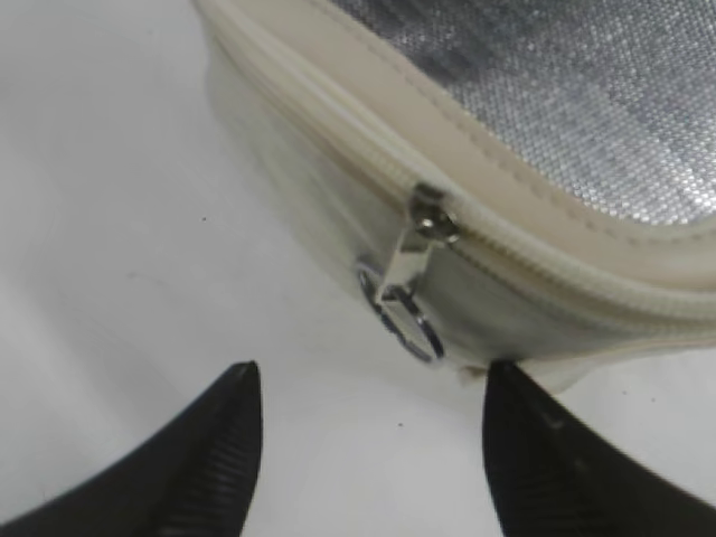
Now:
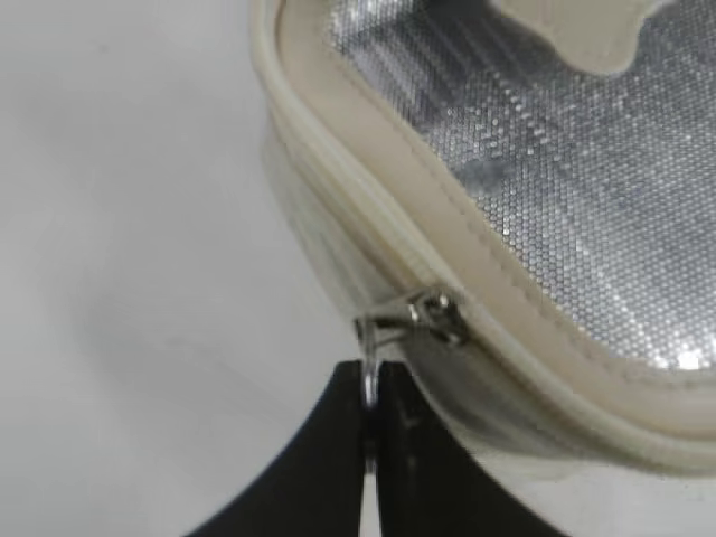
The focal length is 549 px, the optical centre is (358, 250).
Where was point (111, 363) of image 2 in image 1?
[72, 309]
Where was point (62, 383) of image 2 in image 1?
[24, 330]
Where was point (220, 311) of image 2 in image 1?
[181, 253]
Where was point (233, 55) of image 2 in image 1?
[185, 0]
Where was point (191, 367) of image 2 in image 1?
[154, 309]
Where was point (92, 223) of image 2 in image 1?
[48, 173]
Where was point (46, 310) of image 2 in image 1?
[5, 261]
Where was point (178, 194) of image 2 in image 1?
[134, 140]
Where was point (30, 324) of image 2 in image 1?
out of view
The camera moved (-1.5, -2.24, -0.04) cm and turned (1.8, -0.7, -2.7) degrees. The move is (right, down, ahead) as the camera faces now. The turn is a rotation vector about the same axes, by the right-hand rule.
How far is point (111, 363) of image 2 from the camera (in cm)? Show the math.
In image 1: (72, 309)
Lens distortion: small
Without the rotation = (72, 309) rotated by (-1.8, 0.7, 2.7) degrees = (77, 313)
Disparity in y = 313 − 363 = -50 px
Pixels from centre = 313 − 250 = 63 px
Depth = (focal length × move down − pixels from centre × move ahead) / disparity = (549 × (-2.24) − 63 × (-0.04)) / (-50) = (-1229.76 − (-2.52)) / (-50) = -1227.24 / (-50) = 24.5 cm
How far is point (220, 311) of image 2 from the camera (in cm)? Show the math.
In image 1: (181, 253)
Lens distortion: small
Without the rotation = (181, 253) rotated by (-1.8, 0.7, 2.7) degrees = (188, 262)
Disparity in y = 262 − 311 = -49 px
Pixels from centre = 262 − 250 = 12 px
Depth = (focal length × move down − pixels from centre × move ahead) / disparity = (549 × (-2.24) − 12 × (-0.04)) / (-49) = (-1229.76 − (-0.48)) / (-49) = -1229.28 / (-49) = 25.1 cm
